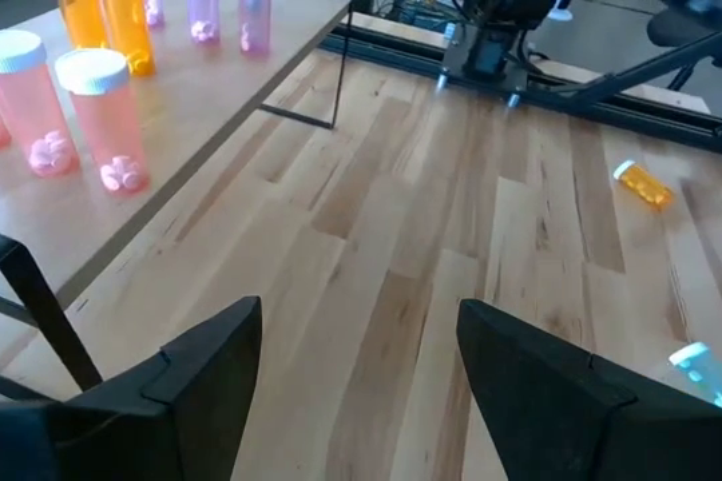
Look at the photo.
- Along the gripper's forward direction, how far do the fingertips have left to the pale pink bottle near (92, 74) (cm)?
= 8.6
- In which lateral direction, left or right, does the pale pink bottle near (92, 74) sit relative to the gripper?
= left
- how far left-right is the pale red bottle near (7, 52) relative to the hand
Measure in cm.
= left: 13.8
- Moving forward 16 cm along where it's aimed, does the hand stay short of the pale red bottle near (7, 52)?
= No
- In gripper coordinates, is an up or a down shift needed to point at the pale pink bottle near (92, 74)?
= up
